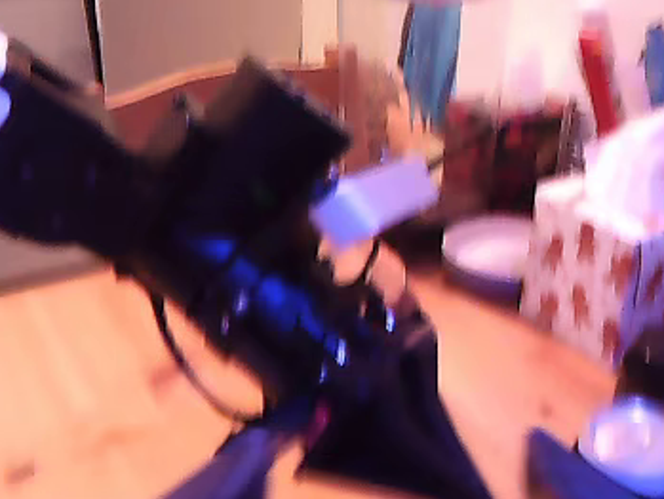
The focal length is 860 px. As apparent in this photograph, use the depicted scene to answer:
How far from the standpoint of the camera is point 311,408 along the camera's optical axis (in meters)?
0.351

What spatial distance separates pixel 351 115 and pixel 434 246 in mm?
179

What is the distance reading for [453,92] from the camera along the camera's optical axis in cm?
97.2

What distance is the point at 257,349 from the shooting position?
366mm

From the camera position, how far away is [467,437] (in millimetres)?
620

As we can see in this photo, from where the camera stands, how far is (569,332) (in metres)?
0.719

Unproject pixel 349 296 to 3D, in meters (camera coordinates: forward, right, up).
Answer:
(0.387, 0.008, -0.021)

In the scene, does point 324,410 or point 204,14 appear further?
point 204,14

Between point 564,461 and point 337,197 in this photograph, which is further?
point 337,197

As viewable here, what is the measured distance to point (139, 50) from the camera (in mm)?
1926

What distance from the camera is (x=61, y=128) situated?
342 millimetres

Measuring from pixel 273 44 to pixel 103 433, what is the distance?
153.1 centimetres

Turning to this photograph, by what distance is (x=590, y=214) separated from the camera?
0.671m

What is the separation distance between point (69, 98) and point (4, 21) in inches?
65.80

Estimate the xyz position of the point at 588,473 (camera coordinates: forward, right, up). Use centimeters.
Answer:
(11.2, 3.4, -3.0)

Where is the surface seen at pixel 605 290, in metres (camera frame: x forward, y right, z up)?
(0.668, 0.216, -0.032)

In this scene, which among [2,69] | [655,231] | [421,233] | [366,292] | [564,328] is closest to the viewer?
[2,69]

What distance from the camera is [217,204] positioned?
1.206 feet

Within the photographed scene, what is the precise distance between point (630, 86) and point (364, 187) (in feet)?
1.552

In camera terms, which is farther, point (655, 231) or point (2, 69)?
point (655, 231)

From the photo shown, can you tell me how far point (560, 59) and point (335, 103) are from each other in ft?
0.817

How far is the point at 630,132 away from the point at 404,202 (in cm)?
40.5

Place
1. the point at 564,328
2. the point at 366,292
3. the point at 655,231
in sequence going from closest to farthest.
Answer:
1. the point at 366,292
2. the point at 655,231
3. the point at 564,328
